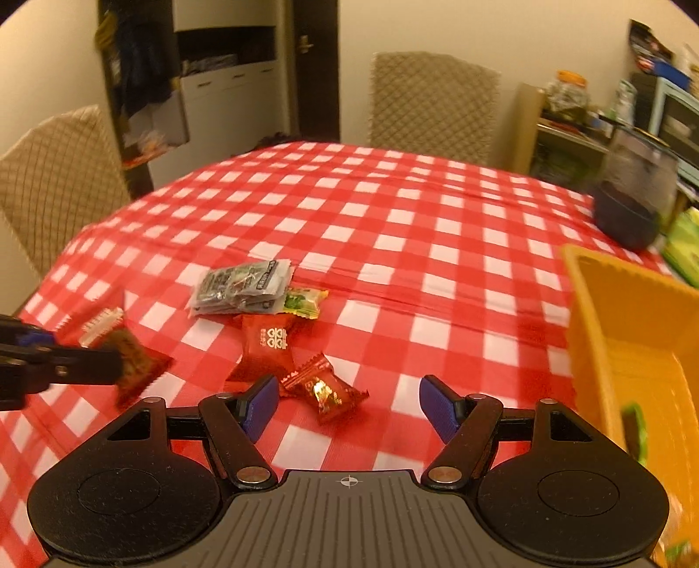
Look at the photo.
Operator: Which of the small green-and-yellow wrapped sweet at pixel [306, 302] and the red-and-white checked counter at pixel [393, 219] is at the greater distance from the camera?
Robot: the red-and-white checked counter
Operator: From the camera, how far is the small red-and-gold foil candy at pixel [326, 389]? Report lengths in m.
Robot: 0.182 m
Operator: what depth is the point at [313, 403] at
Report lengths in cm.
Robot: 18.3 cm
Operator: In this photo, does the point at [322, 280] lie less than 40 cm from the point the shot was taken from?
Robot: yes
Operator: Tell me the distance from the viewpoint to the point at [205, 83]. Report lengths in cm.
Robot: 176.8 cm
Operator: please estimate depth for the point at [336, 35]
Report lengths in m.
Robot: 2.164 m
